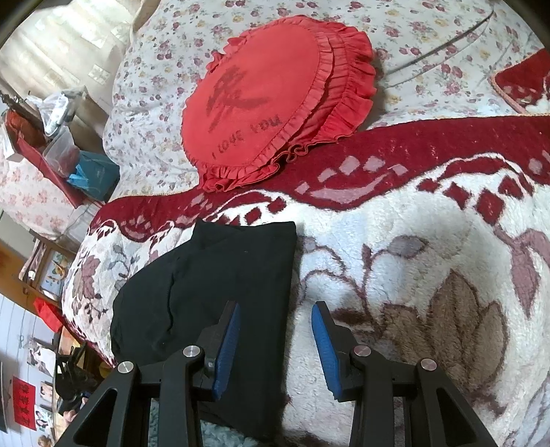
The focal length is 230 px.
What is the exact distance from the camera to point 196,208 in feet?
1.214

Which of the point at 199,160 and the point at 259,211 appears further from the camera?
the point at 199,160

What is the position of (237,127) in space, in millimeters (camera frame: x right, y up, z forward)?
(-57, 150, 324)

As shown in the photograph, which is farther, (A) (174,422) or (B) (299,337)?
(B) (299,337)

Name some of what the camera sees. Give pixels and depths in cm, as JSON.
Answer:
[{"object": "floral quilt", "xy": [153, 82], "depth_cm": 52.1}, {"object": "red-and-white fleece blanket", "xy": [417, 240], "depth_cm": 14.0}, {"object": "round red frilled cushion", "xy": [270, 101], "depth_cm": 30.0}, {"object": "black pants", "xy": [219, 295], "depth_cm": 19.3}]

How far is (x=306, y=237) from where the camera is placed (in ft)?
0.666

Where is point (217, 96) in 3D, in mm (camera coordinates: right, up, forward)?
(-99, 229, 349)

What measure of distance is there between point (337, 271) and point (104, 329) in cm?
53.2

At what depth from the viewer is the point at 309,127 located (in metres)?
0.299

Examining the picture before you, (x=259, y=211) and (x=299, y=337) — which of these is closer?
(x=299, y=337)

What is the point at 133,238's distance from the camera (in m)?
0.495

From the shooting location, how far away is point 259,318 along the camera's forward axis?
167 millimetres

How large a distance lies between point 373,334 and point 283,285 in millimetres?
80

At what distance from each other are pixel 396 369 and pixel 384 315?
6.8 cm

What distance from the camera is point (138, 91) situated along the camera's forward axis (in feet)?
1.784

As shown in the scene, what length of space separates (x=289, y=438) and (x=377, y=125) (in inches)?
15.57

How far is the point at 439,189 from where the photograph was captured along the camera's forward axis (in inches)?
5.93

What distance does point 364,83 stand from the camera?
272 millimetres
